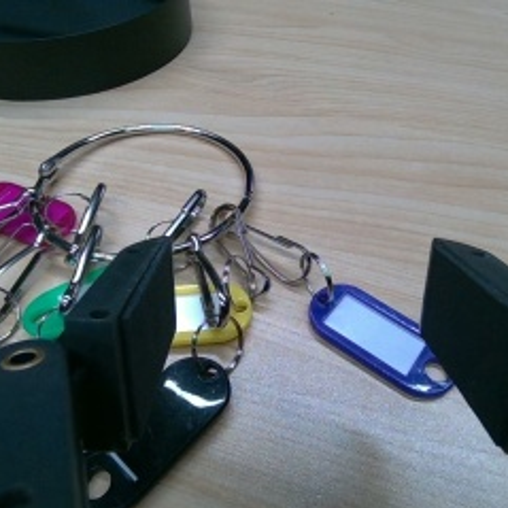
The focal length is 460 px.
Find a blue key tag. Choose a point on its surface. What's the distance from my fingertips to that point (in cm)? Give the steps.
Where the fingertips would meet: pixel (297, 281), depth ≈ 11.2 cm
Blue key tag: pixel (356, 324), depth ≈ 14.2 cm
Ahead = object depth - fingertip depth = 14.2 - 11.2 = 3.0 cm
Right of the fingertips ≈ 2.0 cm
Down from the fingertips ≈ 1.5 cm
Total distance = sqrt(ahead^2 + right^2 + down^2) = sqrt(3.0^2 + 2.0^2 + 1.5^2) = 3.9 cm
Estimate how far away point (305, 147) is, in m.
0.21
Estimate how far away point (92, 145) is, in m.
0.21
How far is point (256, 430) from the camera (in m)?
0.12
